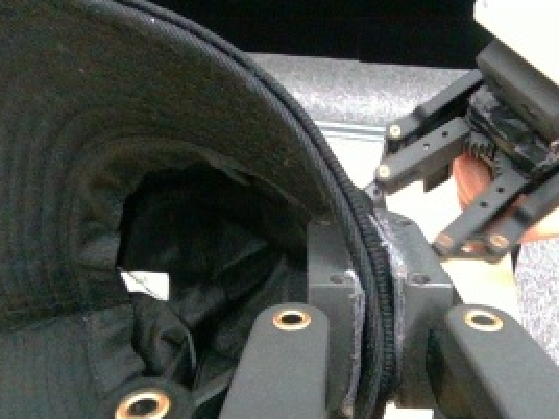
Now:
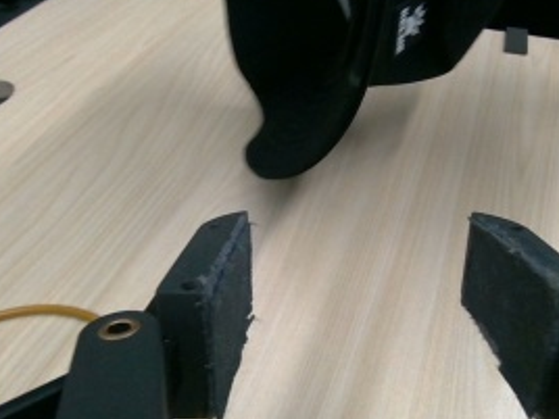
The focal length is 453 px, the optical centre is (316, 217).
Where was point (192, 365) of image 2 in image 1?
on the gripper
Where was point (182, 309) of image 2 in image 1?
on the gripper
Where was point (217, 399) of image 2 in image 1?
on the gripper
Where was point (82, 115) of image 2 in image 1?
out of view
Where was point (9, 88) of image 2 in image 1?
out of view
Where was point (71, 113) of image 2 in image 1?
out of view
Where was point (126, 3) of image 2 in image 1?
out of view
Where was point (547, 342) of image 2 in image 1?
on the gripper
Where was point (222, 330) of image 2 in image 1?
on the gripper
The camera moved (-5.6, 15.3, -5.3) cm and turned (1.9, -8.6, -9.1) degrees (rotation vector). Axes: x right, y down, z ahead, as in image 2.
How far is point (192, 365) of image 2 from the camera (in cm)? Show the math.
Same point in image 1: it moves with the camera, so can't triangulate
Depth by eye: about 7.4 cm
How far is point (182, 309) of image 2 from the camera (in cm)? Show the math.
Same point in image 1: it moves with the camera, so can't triangulate
Depth by eye: about 7.1 cm
